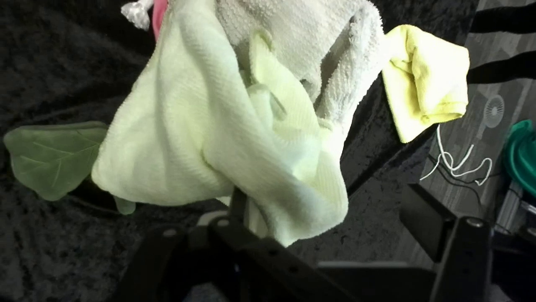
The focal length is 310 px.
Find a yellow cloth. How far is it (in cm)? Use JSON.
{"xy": [437, 79], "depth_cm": 42.9}
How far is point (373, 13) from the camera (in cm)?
23.4
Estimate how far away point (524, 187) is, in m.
2.172
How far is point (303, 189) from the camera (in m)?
0.144
